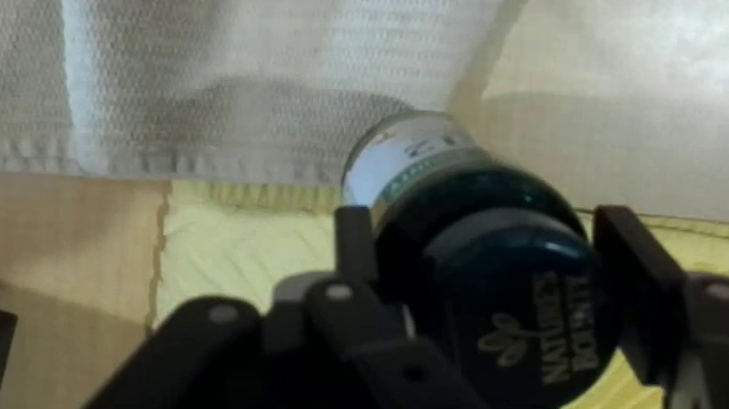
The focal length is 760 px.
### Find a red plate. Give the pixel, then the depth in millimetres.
I can't answer that: there isn't a red plate in the photo.

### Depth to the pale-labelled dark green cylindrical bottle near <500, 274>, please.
Approx. 138 millimetres

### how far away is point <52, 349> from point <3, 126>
Approx. 96 millimetres

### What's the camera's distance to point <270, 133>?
Approx. 277 millimetres

